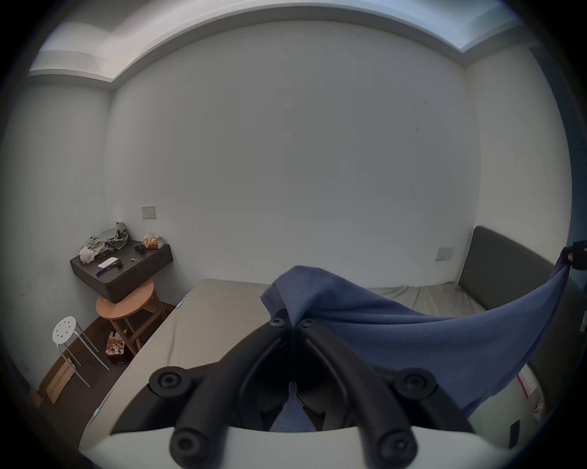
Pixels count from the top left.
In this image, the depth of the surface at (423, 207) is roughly 860 mm.
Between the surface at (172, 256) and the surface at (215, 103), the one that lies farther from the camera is the surface at (172, 256).
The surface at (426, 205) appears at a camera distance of 851 mm.
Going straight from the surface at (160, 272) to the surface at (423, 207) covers 2020 mm.
